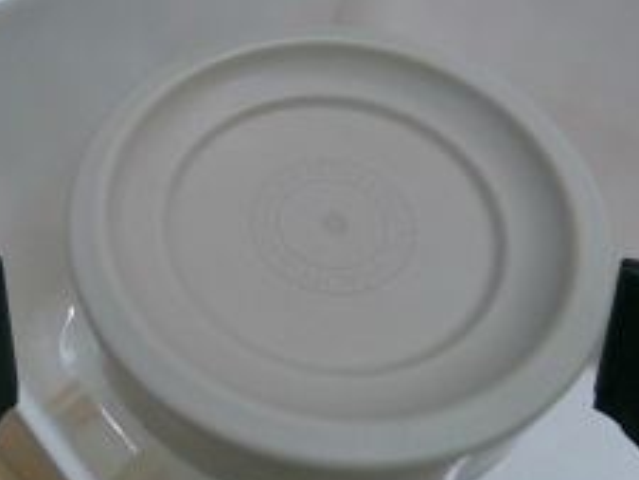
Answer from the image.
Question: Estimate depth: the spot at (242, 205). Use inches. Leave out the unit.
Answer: 4

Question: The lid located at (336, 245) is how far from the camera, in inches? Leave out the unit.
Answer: 4

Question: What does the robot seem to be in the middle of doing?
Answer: Reaching for a round lidded container

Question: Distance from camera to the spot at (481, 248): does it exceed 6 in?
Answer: No

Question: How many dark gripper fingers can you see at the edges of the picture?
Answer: There are two dark gripper fingers, one on each side.

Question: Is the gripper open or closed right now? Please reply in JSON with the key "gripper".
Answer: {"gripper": "open"}

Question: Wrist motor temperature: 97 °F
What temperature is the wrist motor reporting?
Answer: The wrist motor is reporting 97 °F.

